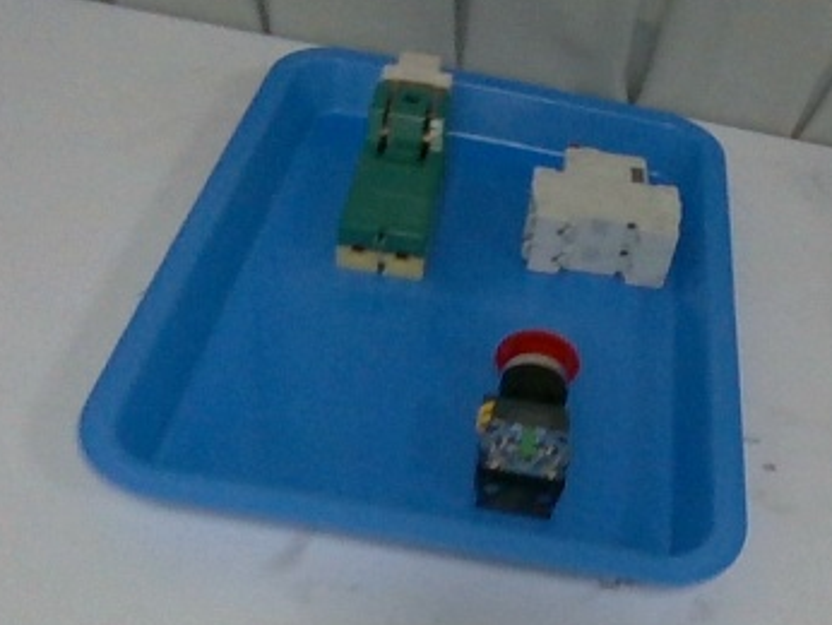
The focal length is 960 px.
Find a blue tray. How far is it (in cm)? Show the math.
Position in the image: (284, 385)
Endpoints: (164, 259), (734, 361)
Size in the image = √((734 − 164)² + (361 − 259)²) = 579 px
Real size ≈ 25.8 cm
Distance from the camera = focal length × real size ÷ size in the image = 960 × 25.8 ÷ 579 = 42.8 cm
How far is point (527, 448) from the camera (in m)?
0.38
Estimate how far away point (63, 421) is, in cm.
39.9
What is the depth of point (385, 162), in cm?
48.8
